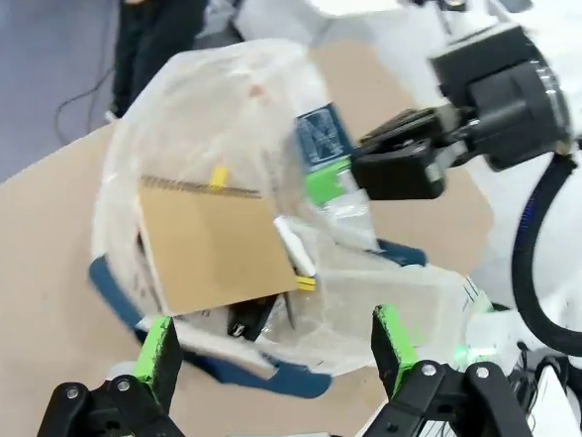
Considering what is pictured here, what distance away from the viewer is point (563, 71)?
15.1cm

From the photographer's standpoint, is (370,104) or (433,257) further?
(370,104)

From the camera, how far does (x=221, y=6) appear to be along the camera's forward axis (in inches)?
71.28

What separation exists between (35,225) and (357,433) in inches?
21.36

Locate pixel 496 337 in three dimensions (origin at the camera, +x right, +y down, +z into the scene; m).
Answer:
(0.499, 0.287, 0.738)

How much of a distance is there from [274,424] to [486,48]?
47.0 cm

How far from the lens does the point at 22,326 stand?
335 mm

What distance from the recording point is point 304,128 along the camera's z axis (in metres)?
0.250

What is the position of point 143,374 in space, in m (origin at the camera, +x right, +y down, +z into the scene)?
(-0.046, 0.048, 0.098)

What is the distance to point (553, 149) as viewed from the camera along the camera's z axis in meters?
0.174

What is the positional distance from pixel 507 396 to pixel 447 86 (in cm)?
16.6

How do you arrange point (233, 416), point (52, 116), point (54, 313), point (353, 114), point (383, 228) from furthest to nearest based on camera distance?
point (52, 116) → point (353, 114) → point (383, 228) → point (233, 416) → point (54, 313)

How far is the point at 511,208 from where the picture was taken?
4.230 feet

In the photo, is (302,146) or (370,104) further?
(370,104)

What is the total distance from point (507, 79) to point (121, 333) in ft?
1.497

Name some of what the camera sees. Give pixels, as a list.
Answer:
- brown spiral notebook (214, 245)

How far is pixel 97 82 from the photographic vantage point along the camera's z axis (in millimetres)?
1422

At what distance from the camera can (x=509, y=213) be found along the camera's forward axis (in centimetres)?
130.3
